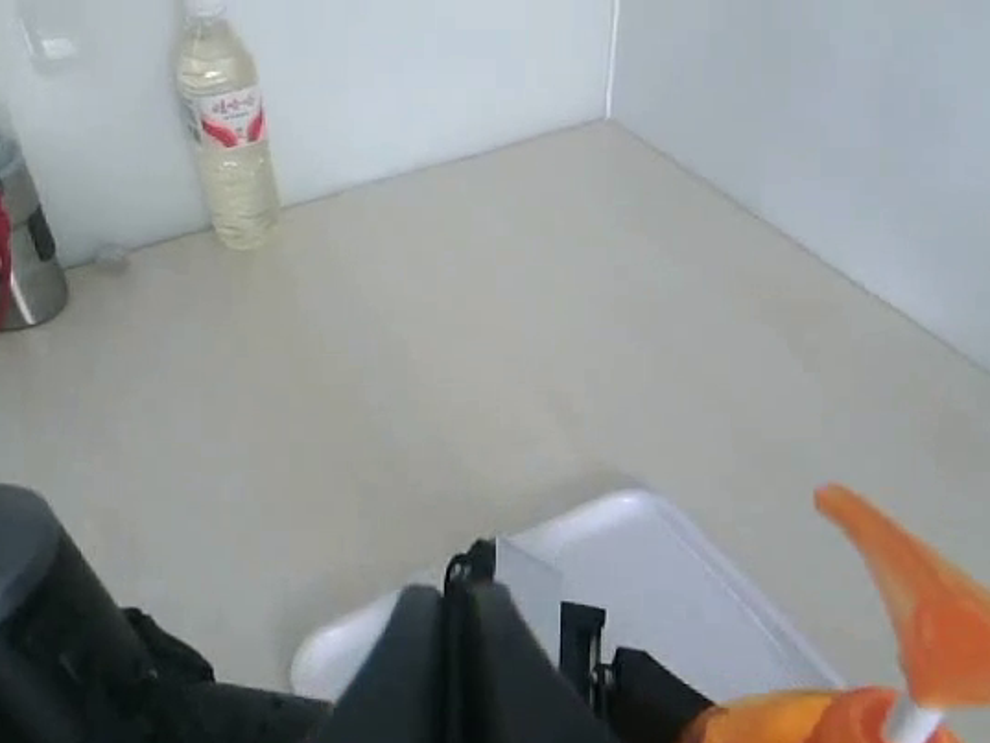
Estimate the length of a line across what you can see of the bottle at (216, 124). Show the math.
Actual size ≈ 6.2 cm
Edges: (190, 130), (265, 115)
Size in pixels = √((265 - 190)² + (130 - 115)²) = 76 px
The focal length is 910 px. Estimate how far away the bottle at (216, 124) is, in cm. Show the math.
Depth = focal length · actual size / size in pixels = 910 · 6.2 / 76 = 74.2 cm
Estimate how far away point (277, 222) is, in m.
0.859
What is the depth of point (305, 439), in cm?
64.8
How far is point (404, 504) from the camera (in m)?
0.599
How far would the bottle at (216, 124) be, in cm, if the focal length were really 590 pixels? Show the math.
Depth = focal length · actual size / size in pixels = 590 · 6.2 / 76 = 48.1 cm
